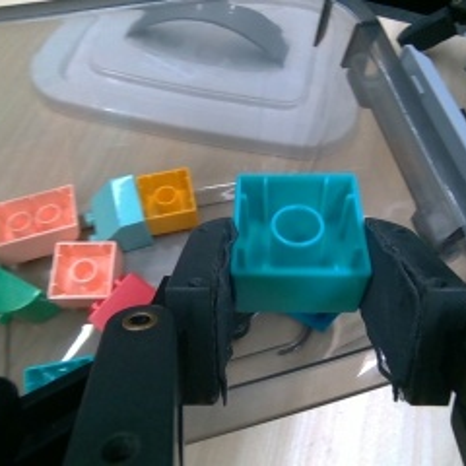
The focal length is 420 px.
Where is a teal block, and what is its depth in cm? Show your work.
Location: (117, 218)
Edges: (105, 183), (125, 250)
Apparent size = √((125 − 105)² + (250 − 183)²) = 70 px
Physical size ≈ 4.0 cm
Depth = focal length × physical size ÷ apparent size = 420 × 4.0 ÷ 70 = 24.0 cm
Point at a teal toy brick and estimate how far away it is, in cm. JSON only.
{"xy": [299, 261], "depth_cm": 10.7}
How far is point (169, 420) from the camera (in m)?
0.053
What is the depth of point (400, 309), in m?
0.081
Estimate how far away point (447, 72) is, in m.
0.330
